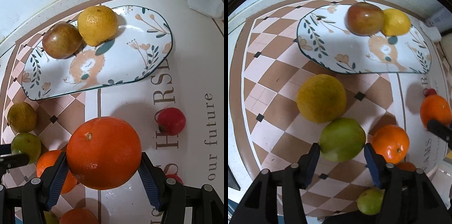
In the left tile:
(1) What would you say the width of the large orange at (104, 152) is? Roughly is fine.
Solution: 6 cm or so.
(2) Which has the larger depth value, the yellow-green citrus at (22, 116) or the small red fruit at (170, 121)?
Solution: The yellow-green citrus lies farther out.
(3) How far is the small red fruit at (170, 121) away from the large orange at (104, 152)? Roughly is fine.
Solution: They're about 8 cm apart.
